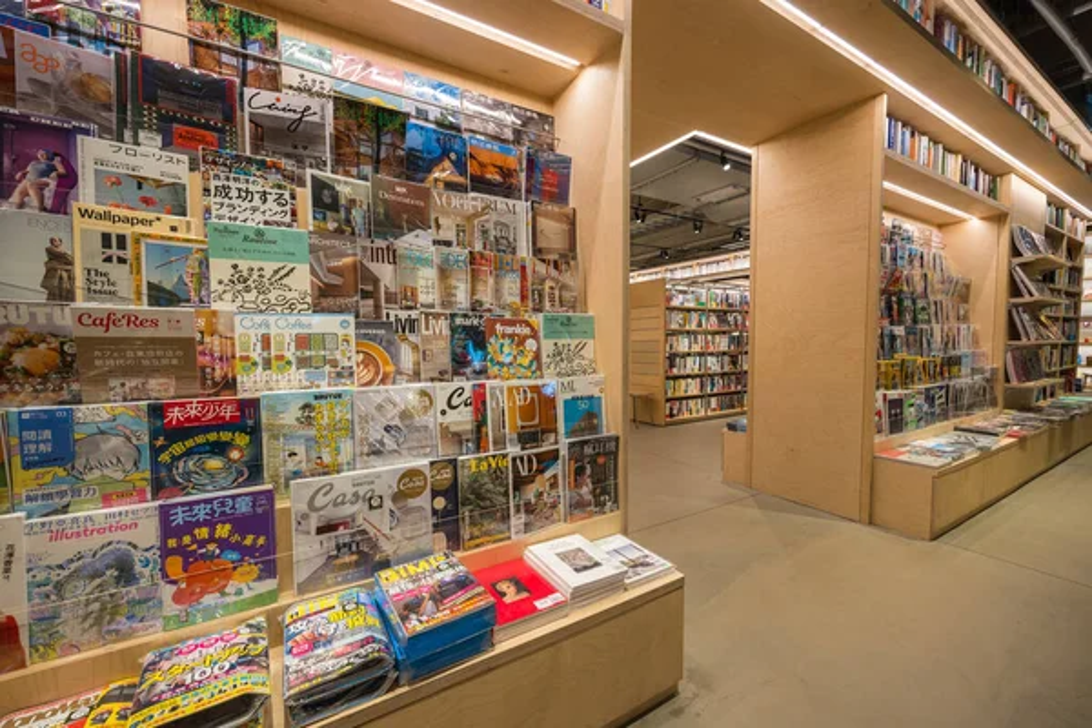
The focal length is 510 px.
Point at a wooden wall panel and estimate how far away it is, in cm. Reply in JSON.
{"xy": [816, 308], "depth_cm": 264.4}
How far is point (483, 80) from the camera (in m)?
1.58
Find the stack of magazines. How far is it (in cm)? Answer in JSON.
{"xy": [434, 614], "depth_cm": 109.3}
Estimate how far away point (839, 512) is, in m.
2.59
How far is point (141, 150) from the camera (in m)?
1.12
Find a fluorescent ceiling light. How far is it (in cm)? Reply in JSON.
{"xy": [929, 201], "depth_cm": 307.0}
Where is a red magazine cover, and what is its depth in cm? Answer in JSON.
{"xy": [517, 590], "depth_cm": 126.2}
